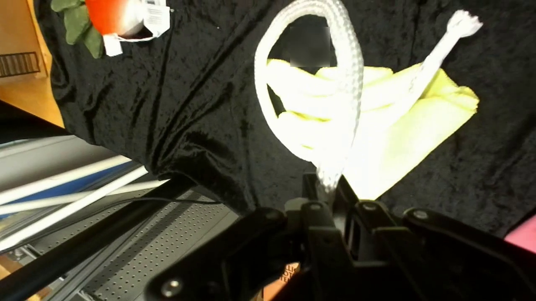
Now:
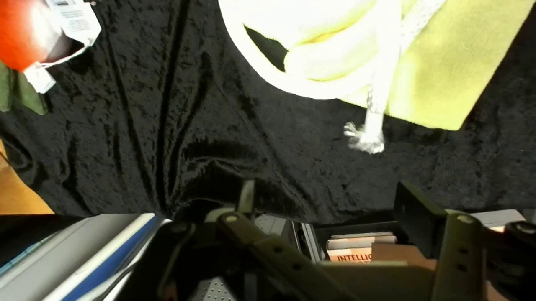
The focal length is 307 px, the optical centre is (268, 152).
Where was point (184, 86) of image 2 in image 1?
[208, 93]
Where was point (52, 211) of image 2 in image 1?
[63, 126]
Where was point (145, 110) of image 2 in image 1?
[173, 93]
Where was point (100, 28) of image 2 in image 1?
[169, 27]
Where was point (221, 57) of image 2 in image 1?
[241, 90]
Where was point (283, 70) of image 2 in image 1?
[277, 118]
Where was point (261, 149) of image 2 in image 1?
[241, 160]
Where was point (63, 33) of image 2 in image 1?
[142, 22]
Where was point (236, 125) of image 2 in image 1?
[231, 135]
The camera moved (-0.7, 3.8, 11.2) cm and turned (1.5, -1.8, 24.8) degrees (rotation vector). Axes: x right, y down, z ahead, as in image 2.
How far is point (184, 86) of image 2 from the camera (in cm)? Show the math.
Match in image 1: (208, 93)
Lens distortion: small
Without the rotation = (208, 93) rotated by (-1.5, 1.8, -24.8) degrees = (201, 130)
Disparity in y = 130 - 86 = 44 px
Pixels from centre = 130 - 152 = -22 px
Depth = (focal length · move down - pixels from centre · move ahead) / disparity = (307 · 3.8 - (-22) · 11.2) / 44 = (1166.6 - (-246.4)) / 44 = 1413 / 44 = 32.1 cm
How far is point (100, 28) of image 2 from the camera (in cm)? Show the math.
Match in image 1: (169, 27)
Lens distortion: small
Without the rotation = (169, 27) rotated by (-1.5, 1.8, -24.8) degrees = (139, 87)
Disparity in y = 87 - 28 = 59 px
Pixels from centre = 87 - 152 = -65 px
Depth = (focal length · move down - pixels from centre · move ahead) / disparity = (307 · 3.8 - (-65) · 11.2) / 59 = (1166.6 - (-728)) / 59 = 1894.6 / 59 = 32.1 cm
